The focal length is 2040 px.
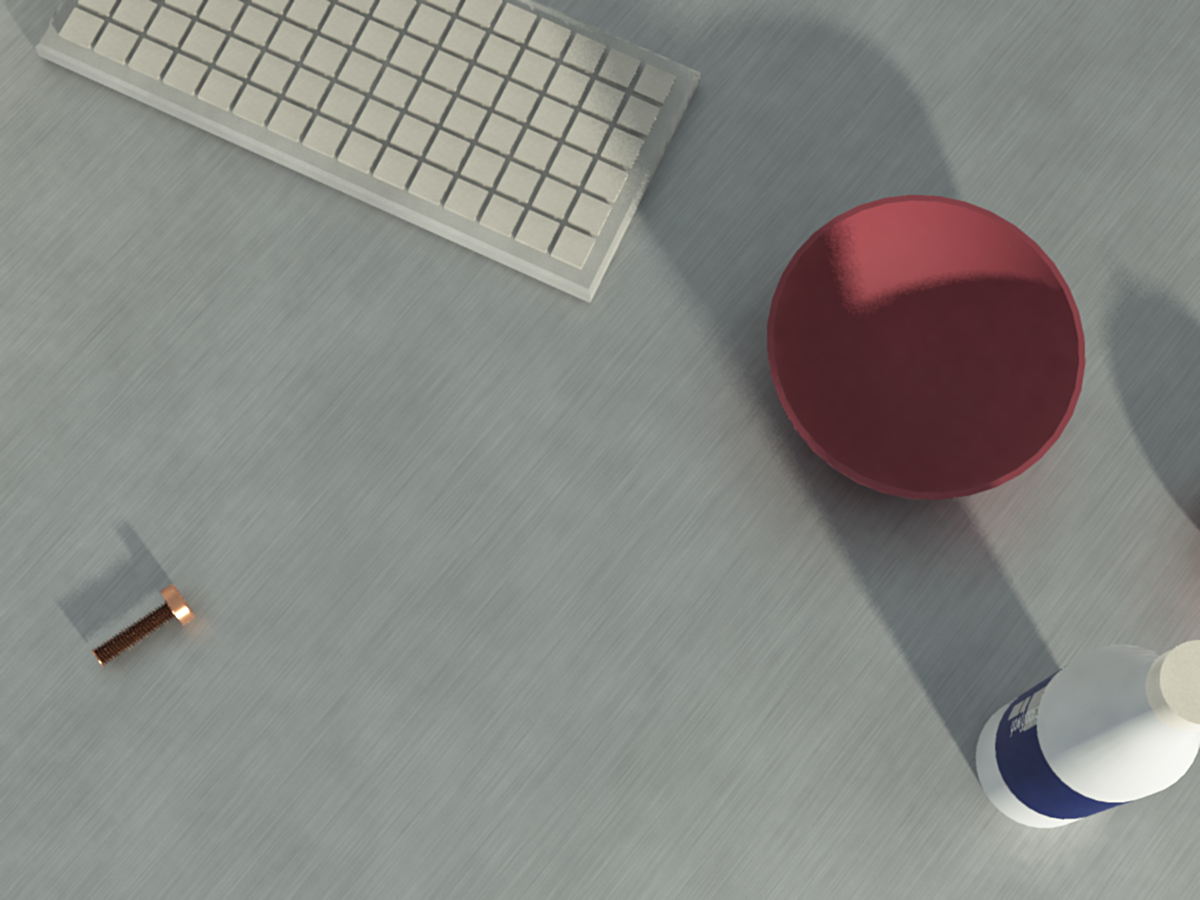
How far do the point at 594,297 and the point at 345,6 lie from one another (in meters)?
0.192

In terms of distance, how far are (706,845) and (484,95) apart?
37.5cm

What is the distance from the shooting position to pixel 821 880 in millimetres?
917

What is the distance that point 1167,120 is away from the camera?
1.024m

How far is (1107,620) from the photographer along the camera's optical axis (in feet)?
3.130

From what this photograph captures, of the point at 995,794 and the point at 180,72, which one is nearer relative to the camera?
the point at 995,794

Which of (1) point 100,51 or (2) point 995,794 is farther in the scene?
(1) point 100,51

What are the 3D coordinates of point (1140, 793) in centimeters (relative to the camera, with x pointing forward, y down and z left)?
(79.2, 13.4, -21.0)

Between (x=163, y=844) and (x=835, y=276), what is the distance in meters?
0.408

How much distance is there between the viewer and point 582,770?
926 millimetres

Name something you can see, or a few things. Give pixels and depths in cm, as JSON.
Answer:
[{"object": "bottle", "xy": [1093, 735], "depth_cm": 77.7}, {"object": "keyboard", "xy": [412, 108], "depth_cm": 99.2}]

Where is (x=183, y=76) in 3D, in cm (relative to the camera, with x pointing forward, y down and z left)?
(99.2, -18.2, 20.3)

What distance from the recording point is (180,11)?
39.56 inches

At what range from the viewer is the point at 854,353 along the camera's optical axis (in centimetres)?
98.1

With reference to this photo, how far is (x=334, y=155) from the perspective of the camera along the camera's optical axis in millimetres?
987

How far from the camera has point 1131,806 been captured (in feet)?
3.055

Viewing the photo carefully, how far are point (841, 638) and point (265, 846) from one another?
0.279m

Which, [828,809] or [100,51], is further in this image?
[100,51]
